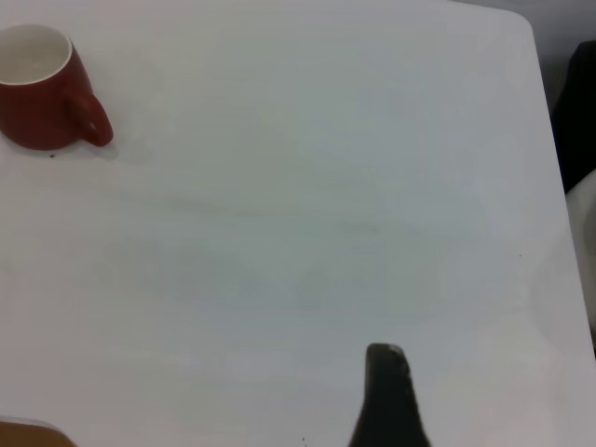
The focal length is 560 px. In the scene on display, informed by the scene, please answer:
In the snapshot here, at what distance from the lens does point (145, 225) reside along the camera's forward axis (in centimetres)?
52.9

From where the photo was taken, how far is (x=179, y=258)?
514 mm

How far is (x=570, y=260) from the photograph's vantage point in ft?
1.793

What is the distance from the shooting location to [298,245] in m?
0.531

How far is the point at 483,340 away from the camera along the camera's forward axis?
497 mm

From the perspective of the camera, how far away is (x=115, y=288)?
0.494 meters

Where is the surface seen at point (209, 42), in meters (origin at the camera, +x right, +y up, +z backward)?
(-0.097, 0.217, -0.664)

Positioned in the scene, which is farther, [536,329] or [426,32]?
[426,32]

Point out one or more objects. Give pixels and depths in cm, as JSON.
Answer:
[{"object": "red cup", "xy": [47, 88], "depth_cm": 49.7}]

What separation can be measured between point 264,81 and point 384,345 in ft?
1.067

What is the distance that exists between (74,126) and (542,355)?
47.5cm

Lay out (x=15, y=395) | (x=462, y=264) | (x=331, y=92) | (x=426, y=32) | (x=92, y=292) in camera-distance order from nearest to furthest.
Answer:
(x=15, y=395), (x=92, y=292), (x=462, y=264), (x=331, y=92), (x=426, y=32)

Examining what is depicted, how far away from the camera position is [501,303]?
0.518m

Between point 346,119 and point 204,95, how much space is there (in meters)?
0.157

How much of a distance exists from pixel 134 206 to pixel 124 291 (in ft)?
0.289

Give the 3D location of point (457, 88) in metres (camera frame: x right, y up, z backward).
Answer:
(0.190, 0.162, -0.658)

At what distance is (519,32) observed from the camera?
0.719 m

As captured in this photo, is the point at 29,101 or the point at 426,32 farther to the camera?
the point at 426,32
